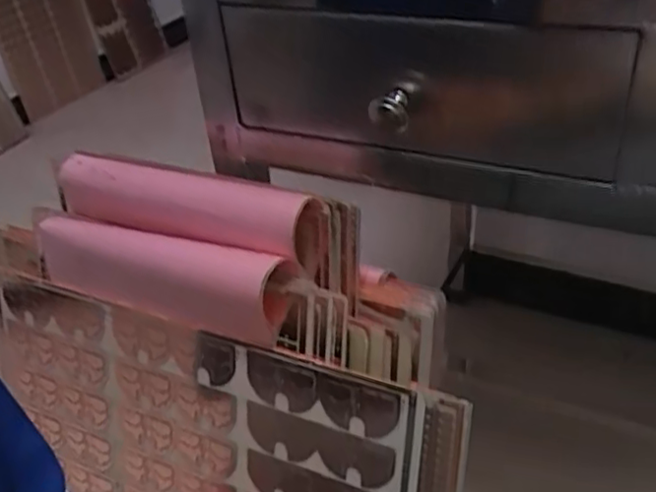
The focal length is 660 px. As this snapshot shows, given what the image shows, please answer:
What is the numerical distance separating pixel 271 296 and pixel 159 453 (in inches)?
7.73

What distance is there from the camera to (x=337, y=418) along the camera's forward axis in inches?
17.84

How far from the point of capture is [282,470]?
0.495 meters

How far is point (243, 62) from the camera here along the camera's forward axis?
1.466ft

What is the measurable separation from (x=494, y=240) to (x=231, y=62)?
2.569ft

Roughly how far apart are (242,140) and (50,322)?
236 millimetres

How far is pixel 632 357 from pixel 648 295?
13.4cm

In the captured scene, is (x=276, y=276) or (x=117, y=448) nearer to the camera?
(x=276, y=276)

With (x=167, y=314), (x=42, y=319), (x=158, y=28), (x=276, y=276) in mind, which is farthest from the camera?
(x=158, y=28)

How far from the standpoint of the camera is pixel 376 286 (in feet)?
1.565

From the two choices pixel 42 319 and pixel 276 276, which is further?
pixel 42 319

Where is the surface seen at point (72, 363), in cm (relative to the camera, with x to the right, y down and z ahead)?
(-21.7, 10.0, 56.1)

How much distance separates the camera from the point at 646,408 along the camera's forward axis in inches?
33.39

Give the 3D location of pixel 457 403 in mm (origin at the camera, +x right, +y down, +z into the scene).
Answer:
(93, 114, 474)

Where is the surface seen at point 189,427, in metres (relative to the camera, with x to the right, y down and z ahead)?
(-0.110, 0.144, 0.523)

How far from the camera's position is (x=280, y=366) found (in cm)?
46.5

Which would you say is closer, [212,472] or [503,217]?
[212,472]

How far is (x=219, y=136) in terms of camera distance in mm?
494

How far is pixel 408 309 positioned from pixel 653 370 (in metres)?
0.848

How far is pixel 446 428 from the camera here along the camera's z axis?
0.489 m

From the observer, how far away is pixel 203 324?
482 mm

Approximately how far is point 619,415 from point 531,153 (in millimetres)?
534

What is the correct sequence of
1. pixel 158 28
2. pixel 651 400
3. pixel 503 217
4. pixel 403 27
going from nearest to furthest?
1. pixel 403 27
2. pixel 651 400
3. pixel 503 217
4. pixel 158 28
